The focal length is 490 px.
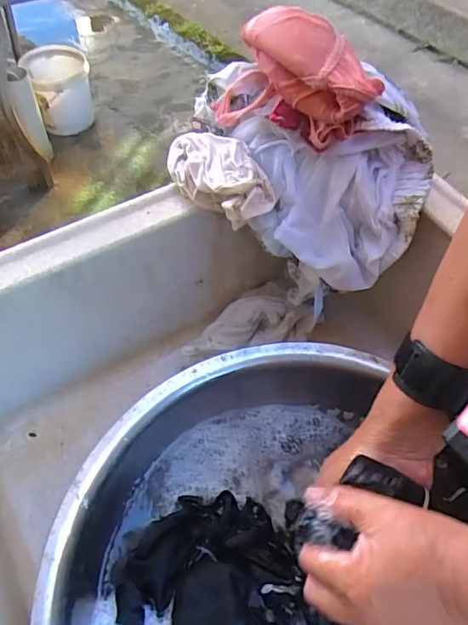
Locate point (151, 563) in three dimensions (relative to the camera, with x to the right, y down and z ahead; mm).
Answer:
(-70, 213, 420)

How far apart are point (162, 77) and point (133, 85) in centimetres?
13.6

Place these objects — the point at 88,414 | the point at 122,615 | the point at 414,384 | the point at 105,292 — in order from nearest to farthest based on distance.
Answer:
the point at 414,384 → the point at 122,615 → the point at 105,292 → the point at 88,414

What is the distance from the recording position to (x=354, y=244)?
0.474 meters

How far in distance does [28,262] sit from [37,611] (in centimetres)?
27.4

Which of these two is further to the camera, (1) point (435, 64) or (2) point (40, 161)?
(1) point (435, 64)

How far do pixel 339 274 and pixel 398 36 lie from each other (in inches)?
93.87

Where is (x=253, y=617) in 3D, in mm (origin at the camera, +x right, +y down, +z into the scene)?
(16, 247, 399)

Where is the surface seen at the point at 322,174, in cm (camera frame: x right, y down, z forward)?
(7.9, -12.3, 44.1)

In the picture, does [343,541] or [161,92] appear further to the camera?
[161,92]

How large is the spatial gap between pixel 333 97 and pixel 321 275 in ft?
0.525

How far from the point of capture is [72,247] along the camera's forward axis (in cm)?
43.9

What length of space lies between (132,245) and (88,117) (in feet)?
4.781

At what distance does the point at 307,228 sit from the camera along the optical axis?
17.74 inches

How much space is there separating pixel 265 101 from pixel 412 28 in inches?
91.71

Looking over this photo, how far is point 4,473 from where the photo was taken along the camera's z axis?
0.502 meters

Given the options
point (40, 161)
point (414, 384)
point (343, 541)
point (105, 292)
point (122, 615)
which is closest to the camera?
point (343, 541)

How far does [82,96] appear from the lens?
5.460ft

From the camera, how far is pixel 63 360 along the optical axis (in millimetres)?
521

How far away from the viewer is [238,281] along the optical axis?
587 mm

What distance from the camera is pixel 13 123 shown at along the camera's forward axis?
1359 millimetres

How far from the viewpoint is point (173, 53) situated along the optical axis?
2.283 metres

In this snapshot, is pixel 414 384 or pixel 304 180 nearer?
pixel 414 384
